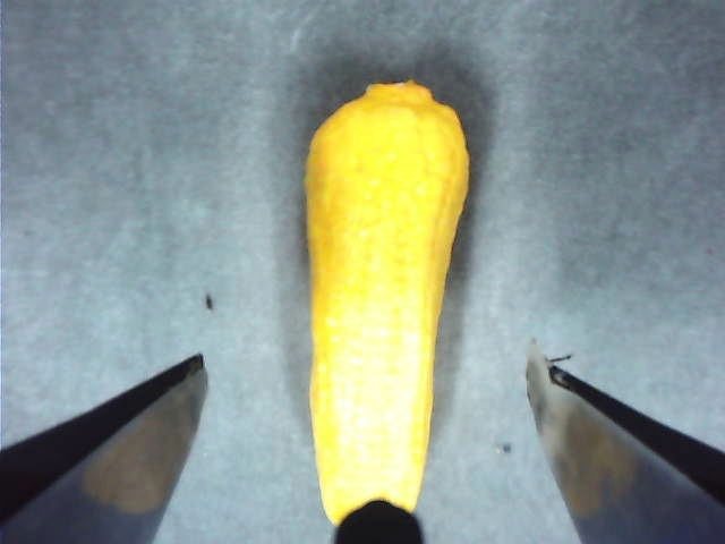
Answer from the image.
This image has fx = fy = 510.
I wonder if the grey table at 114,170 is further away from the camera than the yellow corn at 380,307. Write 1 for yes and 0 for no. 1
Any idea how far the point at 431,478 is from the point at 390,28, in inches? ~6.1 inches
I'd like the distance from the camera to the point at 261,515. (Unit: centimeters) ~20.6 centimeters
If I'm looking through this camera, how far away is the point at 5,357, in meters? ~0.205 meters
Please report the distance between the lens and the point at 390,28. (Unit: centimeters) ~15.5 centimeters
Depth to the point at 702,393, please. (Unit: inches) ~6.6 inches
